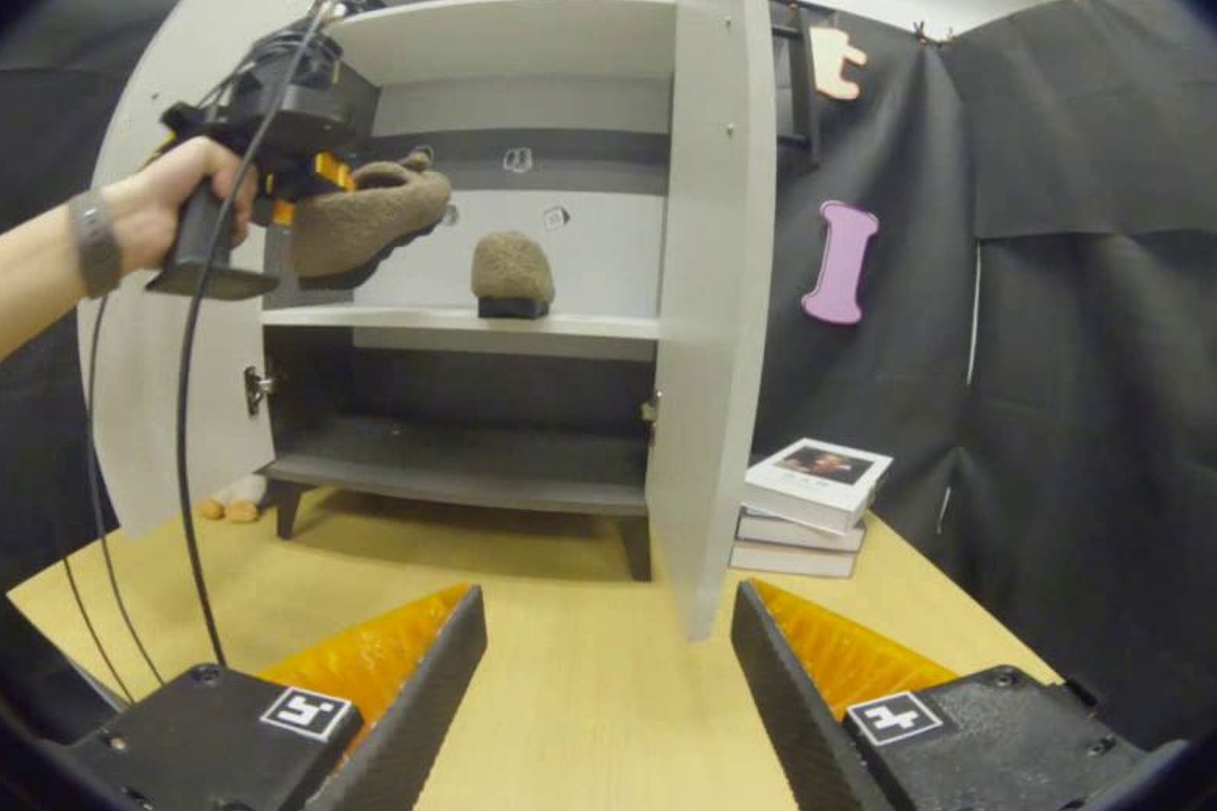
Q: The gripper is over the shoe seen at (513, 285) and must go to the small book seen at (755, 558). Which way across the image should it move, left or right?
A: Right.
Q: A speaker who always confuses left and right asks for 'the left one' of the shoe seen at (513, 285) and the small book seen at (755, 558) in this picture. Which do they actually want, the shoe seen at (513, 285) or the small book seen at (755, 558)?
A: The small book.
